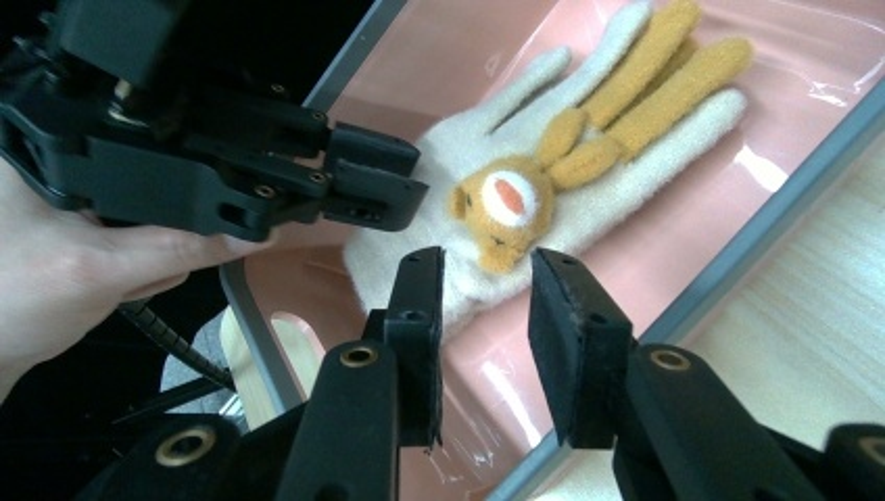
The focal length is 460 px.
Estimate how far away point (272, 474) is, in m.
0.062
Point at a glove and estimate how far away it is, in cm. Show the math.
Pixel: (535, 172)
Edge pixels: (357, 289), (733, 40)
Apparent size = √((733 - 357)² + (289 - 40)²) = 451 px
Actual size ≈ 19.6 cm
Distance from the camera = focal length × actual size / apparent size = 460 × 19.6 / 451 = 20.0 cm
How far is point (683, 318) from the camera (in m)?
0.106
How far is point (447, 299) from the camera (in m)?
0.201
